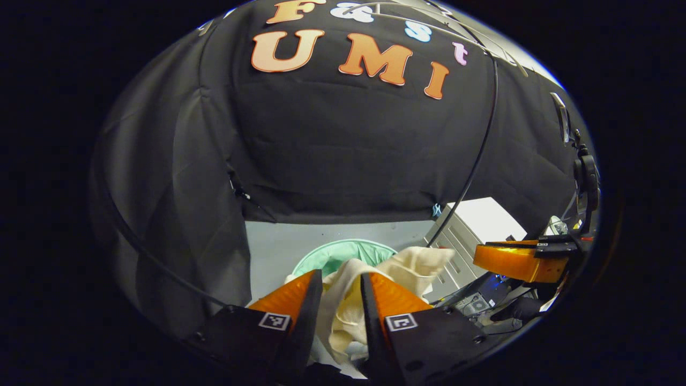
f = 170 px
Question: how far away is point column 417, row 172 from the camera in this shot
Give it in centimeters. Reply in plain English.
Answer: Measured from the camera, point column 417, row 172 is 89.6 cm away.

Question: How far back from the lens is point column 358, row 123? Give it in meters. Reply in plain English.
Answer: In this image, the depth of point column 358, row 123 is roughly 0.696 m.

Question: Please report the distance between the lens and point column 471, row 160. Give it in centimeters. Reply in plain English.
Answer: In this image, the depth of point column 471, row 160 is roughly 83.6 cm.

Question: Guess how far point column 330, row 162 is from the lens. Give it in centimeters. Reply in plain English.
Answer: The estimated depth of point column 330, row 162 from the camera is 80.0 cm.

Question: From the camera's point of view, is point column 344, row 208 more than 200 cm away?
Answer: No

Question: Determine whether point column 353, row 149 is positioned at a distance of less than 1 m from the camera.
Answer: Yes

